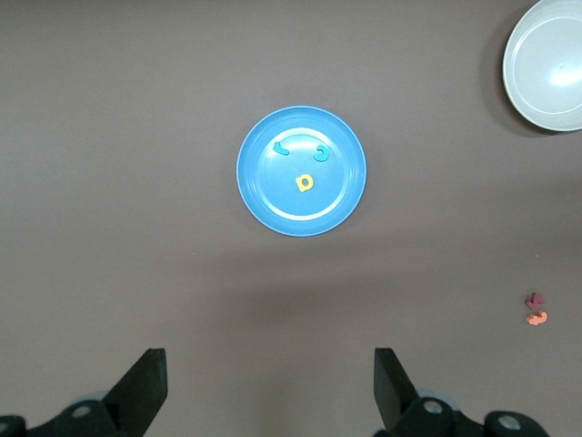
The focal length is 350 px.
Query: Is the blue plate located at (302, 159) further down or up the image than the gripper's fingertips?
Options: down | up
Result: up
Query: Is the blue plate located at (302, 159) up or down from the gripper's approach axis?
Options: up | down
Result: up
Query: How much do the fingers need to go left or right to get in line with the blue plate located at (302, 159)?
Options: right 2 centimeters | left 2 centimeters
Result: right 2 centimeters
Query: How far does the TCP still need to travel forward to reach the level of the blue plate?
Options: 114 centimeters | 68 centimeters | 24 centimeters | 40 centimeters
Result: 40 centimeters
